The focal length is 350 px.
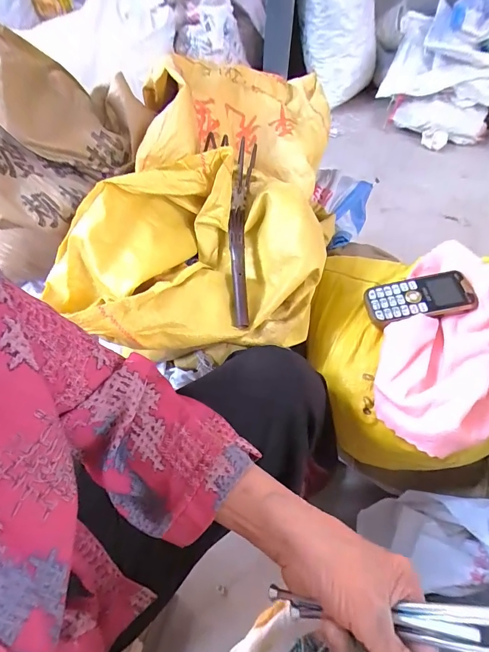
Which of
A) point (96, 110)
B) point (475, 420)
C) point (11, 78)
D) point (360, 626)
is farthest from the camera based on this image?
point (96, 110)

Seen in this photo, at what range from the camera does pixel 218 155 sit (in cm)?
44.1

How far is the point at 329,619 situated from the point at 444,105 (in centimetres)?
225.5

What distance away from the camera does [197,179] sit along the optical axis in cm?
44.7

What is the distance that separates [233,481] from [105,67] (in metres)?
0.77

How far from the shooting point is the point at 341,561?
0.23 m

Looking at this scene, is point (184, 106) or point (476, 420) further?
point (184, 106)

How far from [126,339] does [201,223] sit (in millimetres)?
194

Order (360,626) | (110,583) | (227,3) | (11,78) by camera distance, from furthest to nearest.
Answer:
(227,3), (11,78), (110,583), (360,626)

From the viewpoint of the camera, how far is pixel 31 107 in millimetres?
443

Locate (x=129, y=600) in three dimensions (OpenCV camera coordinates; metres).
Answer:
(-0.112, 0.266, 0.338)

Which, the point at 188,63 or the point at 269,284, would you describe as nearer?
the point at 269,284

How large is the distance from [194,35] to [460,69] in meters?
1.30

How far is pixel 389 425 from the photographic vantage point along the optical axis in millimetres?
401

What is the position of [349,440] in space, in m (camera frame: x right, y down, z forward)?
(0.139, 0.151, 0.460)

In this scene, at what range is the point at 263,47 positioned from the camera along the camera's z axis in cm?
119.0

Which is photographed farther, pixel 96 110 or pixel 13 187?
pixel 96 110

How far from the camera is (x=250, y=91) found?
623mm

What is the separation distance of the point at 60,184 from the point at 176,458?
0.41 m

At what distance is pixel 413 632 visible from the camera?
0.734 ft

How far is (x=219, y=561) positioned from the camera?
2.212ft

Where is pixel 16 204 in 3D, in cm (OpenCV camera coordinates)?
(-29.8, -16.0, 45.7)

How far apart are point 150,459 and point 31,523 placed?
9.3 centimetres
